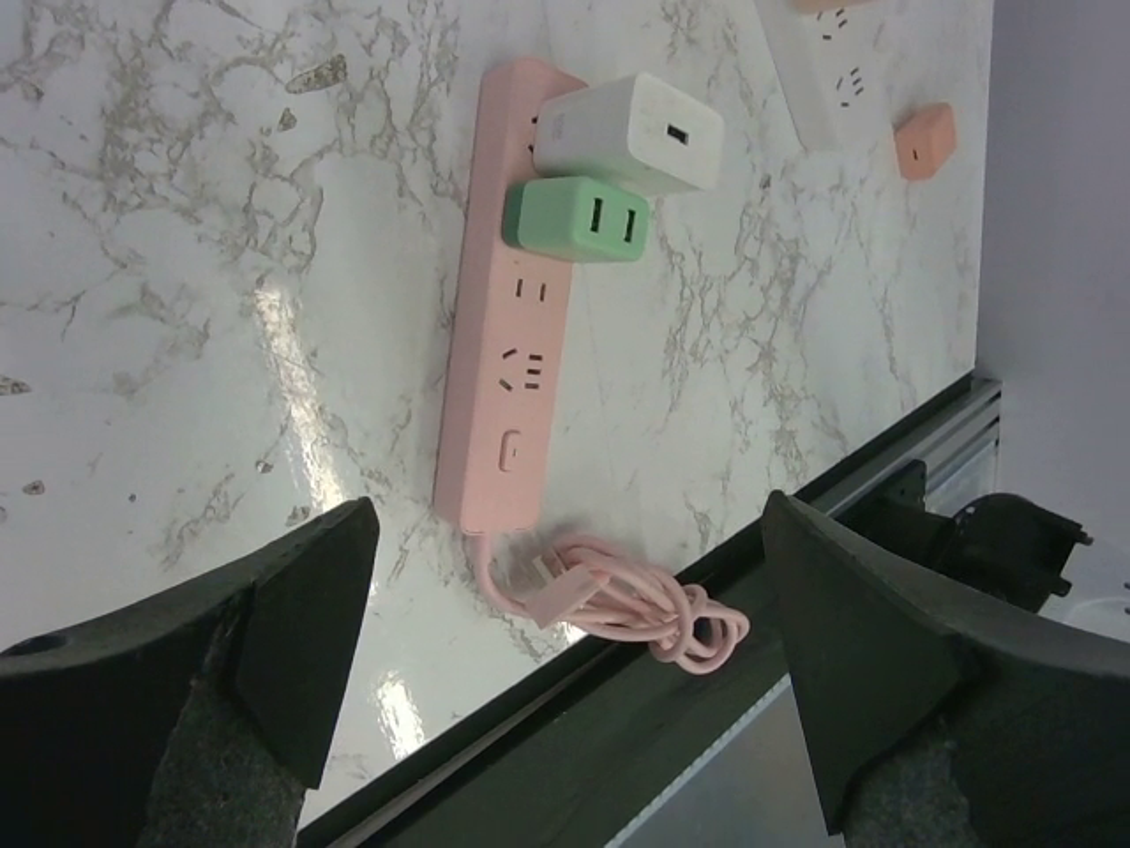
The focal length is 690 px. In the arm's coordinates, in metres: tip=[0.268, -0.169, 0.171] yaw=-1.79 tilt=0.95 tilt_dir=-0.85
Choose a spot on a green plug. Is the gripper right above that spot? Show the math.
Green plug: pixel (578, 219)
Where the gripper would land: (309, 422)
Offset right in the picture ≈ 0.077 m
Offset up in the picture ≈ 0.076 m
Picture right, in the arm's axes = (cos(yaw), sin(yaw)) = (cos(-1.79), sin(-1.79)) = (-0.217, -0.976)
Picture up, in the arm's axes = (-sin(yaw), cos(yaw)) = (0.976, -0.217)
Move = offset right · picture right + offset up · picture up = 0.077 · (-0.217, -0.976) + 0.076 · (0.976, -0.217) = (0.057, -0.092) m
Target = tip + move = (0.268, -0.169) + (0.057, -0.092) = (0.325, -0.261) m
Length of the move = √(0.057² + (-0.092)²) = 0.108 m
Lined up (within 0.02 m)? 0.108 ≥ 0.02, so no
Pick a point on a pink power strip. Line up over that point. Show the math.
Pink power strip: pixel (512, 301)
Where the gripper would land: (309, 422)
Offset right in the picture ≈ 0.079 m
Offset up in the picture ≈ 0.047 m
Picture right, in the arm's axes = (cos(yaw), sin(yaw)) = (cos(-1.79), sin(-1.79)) = (-0.217, -0.976)
Picture up, in the arm's axes = (-sin(yaw), cos(yaw)) = (0.976, -0.217)
Move = offset right · picture right + offset up · picture up = 0.079 · (-0.217, -0.976) + 0.047 · (0.976, -0.217) = (0.029, -0.087) m
Target = tip + move = (0.268, -0.169) + (0.029, -0.087) = (0.297, -0.256) m
Length of the move = √(0.029² + (-0.087)²) = 0.092 m
Lined up before the move (within 0.02 m)? 0.092 ≥ 0.02, so no
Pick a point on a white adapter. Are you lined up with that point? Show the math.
White adapter: pixel (638, 133)
Where the gripper would land: (309, 422)
Offset right in the picture ≈ 0.095 m
Offset up in the picture ≈ 0.106 m
Picture right, in the arm's axes = (cos(yaw), sin(yaw)) = (cos(-1.79), sin(-1.79)) = (-0.217, -0.976)
Picture up, in the arm's axes = (-sin(yaw), cos(yaw)) = (0.976, -0.217)
Move = offset right · picture right + offset up · picture up = 0.095 · (-0.217, -0.976) + 0.106 · (0.976, -0.217) = (0.083, -0.116) m
Target = tip + move = (0.268, -0.169) + (0.083, -0.116) = (0.351, -0.285) m
Length of the move = √(0.083² + (-0.116)²) = 0.143 m
Lined up (within 0.02 m)? 0.143 ≥ 0.02, so no
